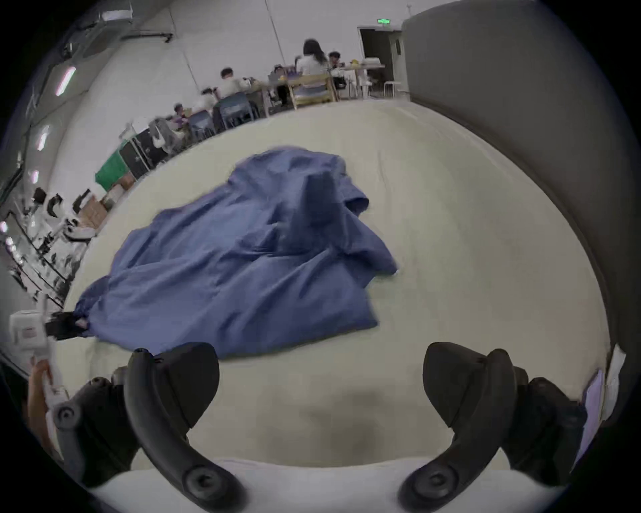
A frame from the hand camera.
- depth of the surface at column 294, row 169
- Around 26 centimeters.
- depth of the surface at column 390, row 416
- Around 10 centimeters.
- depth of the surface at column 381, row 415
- Around 10 centimeters.
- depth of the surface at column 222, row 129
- Around 263 centimeters.
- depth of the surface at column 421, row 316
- Around 14 centimeters.
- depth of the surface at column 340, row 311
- Around 15 centimeters.
